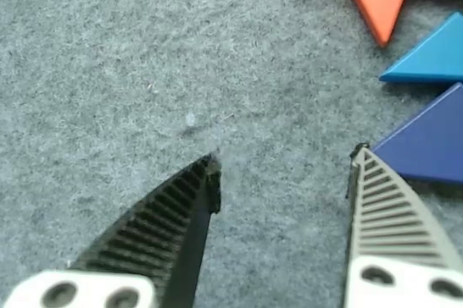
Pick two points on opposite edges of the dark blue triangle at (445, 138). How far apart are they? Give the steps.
Actual size ≈ 3.1 cm
Endpoints: (440, 179), (452, 86)
Size in the image = √((452 − 440)² + (179 − 86)²) = 94 px
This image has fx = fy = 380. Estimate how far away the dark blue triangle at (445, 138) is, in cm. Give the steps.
Depth = focal length × actual size ÷ size in the image = 380 × 3.1 ÷ 94 = 12.5 cm
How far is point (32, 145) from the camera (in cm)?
18.0
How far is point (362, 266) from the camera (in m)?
0.072
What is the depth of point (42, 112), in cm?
18.1
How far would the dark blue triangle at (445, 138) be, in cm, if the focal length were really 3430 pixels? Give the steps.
Depth = focal length × actual size ÷ size in the image = 3430 × 3.1 ÷ 94 = 113.1 cm
